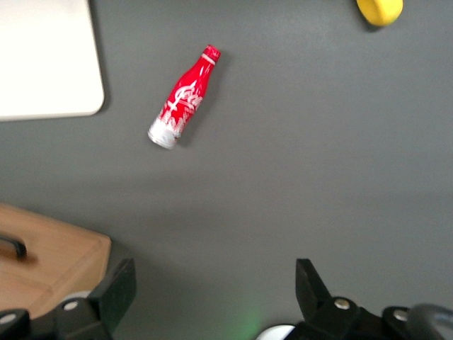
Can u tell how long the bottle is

187 mm

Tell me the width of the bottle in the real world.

48 mm

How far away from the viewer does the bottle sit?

449 mm

